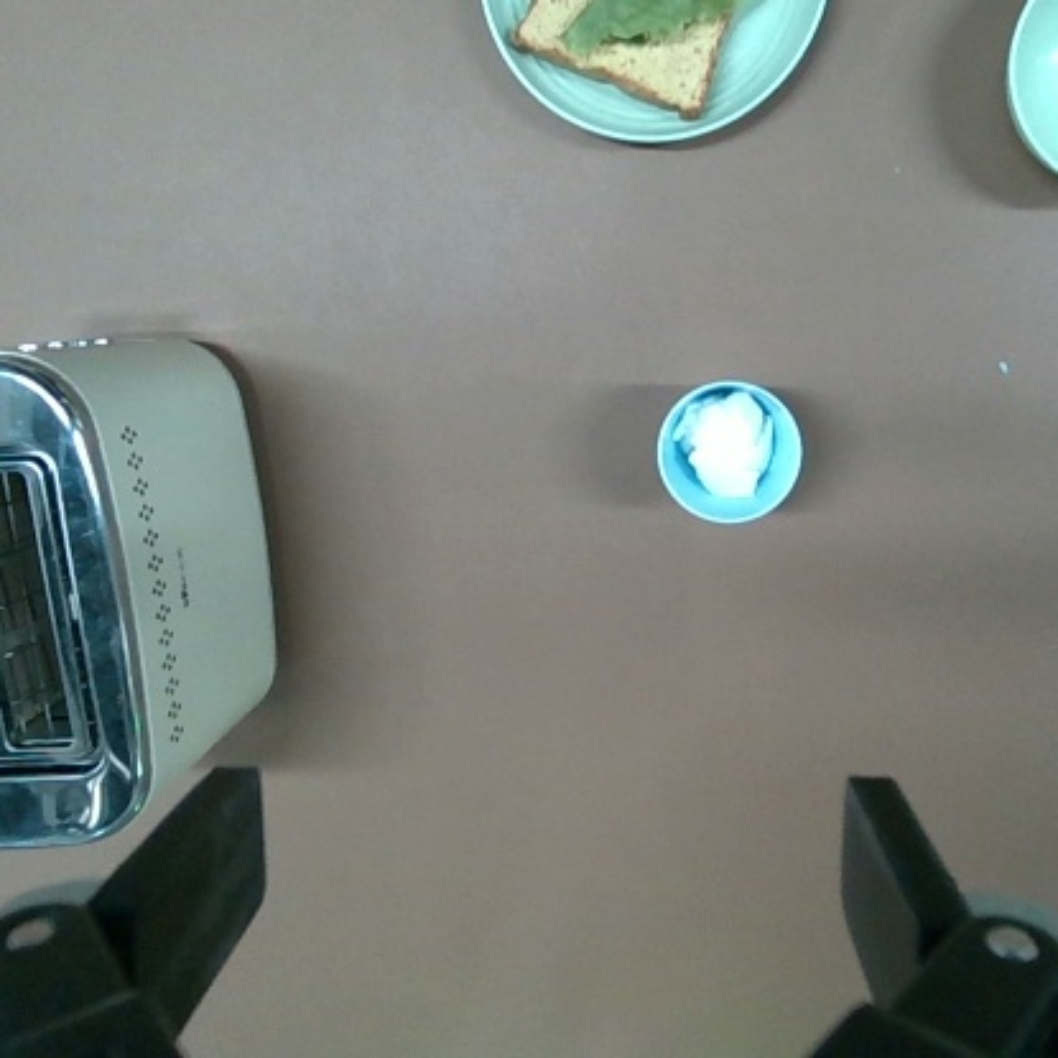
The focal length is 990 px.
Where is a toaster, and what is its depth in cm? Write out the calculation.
Location: (80, 472)
Edges: (8, 347), (90, 840)
Span in pixels = √((90 − 8)² + (840 − 347)²) = 500 px
Physical span ≈ 25.3 cm
Depth = focal length × physical span / span in pixels = 990 × 25.3 / 500 = 50.1 cm
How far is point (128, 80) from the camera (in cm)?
60.5
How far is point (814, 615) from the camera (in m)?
0.625
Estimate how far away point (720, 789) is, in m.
0.648
